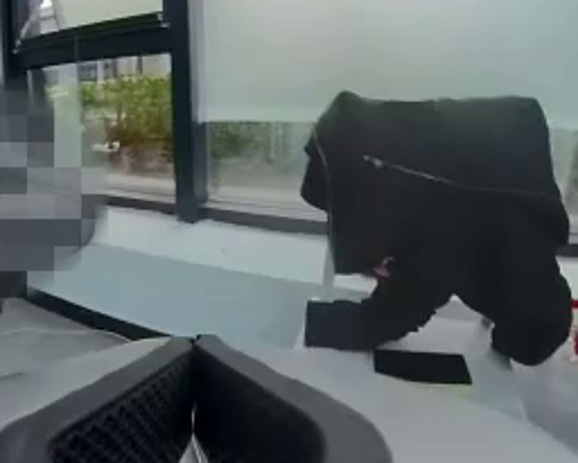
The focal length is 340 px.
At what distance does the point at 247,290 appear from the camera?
961 mm

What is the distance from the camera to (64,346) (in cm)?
107.7

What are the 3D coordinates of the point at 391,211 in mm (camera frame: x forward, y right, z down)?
(636, 188, -34)

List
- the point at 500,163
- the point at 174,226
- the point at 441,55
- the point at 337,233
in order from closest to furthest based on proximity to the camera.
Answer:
the point at 500,163 < the point at 337,233 < the point at 441,55 < the point at 174,226

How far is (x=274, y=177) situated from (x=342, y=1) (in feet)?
2.063

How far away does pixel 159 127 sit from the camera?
1220 millimetres

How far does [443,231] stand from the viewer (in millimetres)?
621

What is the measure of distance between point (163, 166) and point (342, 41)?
0.819 m

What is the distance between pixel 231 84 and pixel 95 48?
57.0cm

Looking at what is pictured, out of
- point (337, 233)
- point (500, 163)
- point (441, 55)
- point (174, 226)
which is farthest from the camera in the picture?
point (174, 226)

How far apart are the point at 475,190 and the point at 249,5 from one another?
0.879 meters

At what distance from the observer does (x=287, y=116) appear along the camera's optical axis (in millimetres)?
1101

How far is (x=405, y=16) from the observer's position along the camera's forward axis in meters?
0.919

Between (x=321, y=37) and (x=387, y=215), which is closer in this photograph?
(x=387, y=215)

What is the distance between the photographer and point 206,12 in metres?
0.984

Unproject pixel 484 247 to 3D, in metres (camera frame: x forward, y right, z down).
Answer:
(0.605, 0.347, 0.036)

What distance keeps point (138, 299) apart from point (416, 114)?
0.932 m

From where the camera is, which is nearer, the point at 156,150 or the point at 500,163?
the point at 500,163

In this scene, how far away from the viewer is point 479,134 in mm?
564

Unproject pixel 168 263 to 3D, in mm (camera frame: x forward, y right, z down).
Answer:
(974, -351, 102)

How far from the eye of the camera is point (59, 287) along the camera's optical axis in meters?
1.106

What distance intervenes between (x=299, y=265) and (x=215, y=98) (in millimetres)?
630

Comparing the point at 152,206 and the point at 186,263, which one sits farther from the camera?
the point at 152,206
